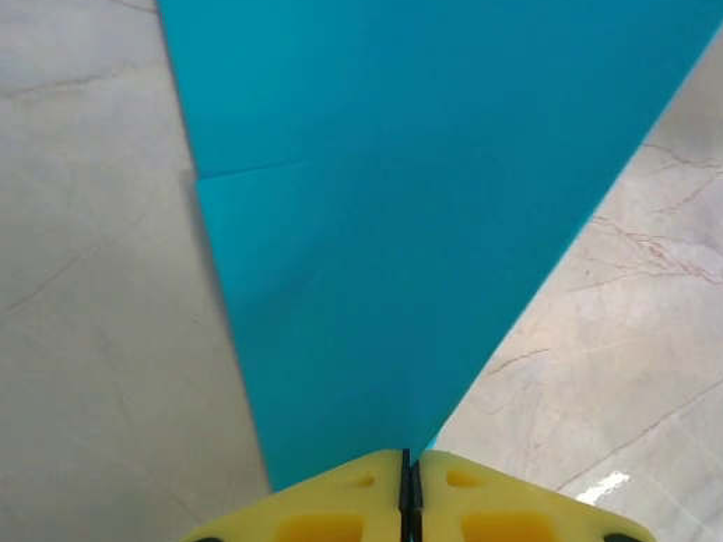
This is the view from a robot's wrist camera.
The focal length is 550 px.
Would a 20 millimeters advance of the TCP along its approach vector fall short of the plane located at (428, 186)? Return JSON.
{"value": true}
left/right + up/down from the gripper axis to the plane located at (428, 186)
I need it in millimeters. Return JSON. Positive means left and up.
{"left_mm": -4, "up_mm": 39}
